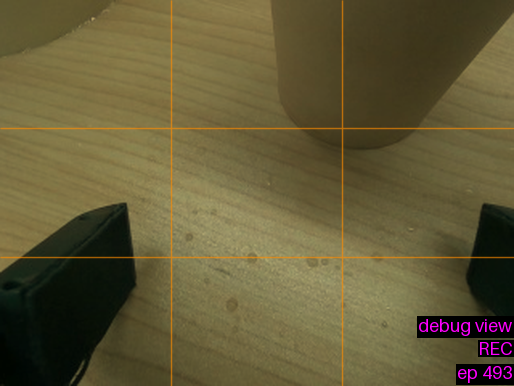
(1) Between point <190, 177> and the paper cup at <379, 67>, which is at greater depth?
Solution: My answer is point <190, 177>.
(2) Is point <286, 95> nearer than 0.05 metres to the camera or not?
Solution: no
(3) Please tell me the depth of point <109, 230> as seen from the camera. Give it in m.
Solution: Close to 0.075 metres.
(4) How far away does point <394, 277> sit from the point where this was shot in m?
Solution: That's 0.096 metres.
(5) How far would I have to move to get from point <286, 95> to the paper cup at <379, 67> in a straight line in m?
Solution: Around 0.040 metres.
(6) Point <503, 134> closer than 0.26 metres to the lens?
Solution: yes
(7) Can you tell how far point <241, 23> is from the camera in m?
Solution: I'd say 0.141 metres.
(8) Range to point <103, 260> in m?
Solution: About 0.073 metres.
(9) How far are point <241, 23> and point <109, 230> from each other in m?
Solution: Around 0.104 metres, point to point.
